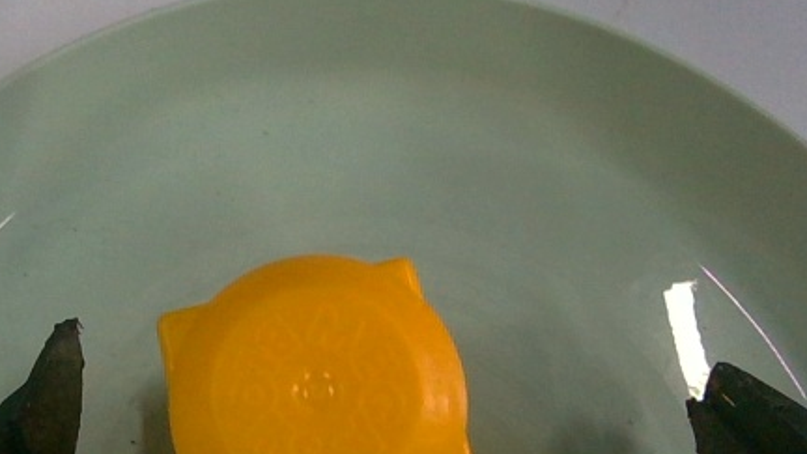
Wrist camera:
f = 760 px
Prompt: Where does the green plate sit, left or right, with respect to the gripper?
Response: With the gripper as reference, the green plate sits to the right.

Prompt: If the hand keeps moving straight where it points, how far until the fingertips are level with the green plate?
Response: The remaining forward travel before the fingers are even with the green plate is 40 mm.

